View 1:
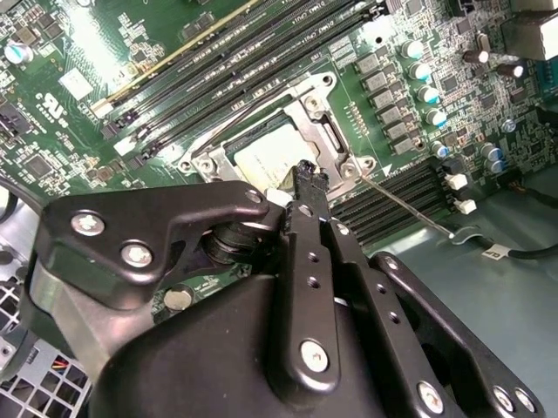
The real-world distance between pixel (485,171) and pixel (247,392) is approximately 21.4 centimetres.
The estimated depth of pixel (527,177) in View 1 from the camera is 21.9 centimetres.
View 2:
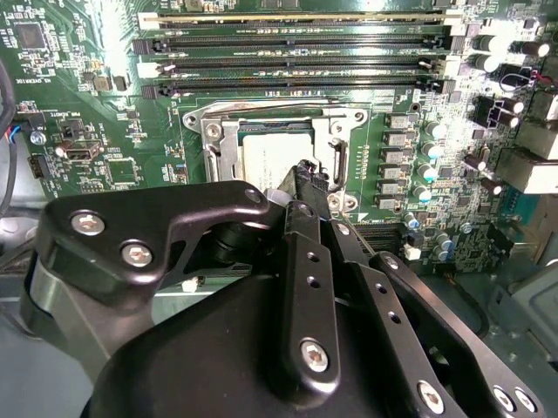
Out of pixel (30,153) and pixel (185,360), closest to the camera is pixel (185,360).
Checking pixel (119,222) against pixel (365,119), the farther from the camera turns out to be pixel (365,119).
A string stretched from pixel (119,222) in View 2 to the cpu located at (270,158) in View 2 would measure 12.7 centimetres.
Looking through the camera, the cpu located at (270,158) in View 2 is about 19.7 centimetres away.
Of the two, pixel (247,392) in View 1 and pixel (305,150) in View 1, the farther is pixel (305,150) in View 1.
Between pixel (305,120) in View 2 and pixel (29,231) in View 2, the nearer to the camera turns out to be pixel (305,120) in View 2.
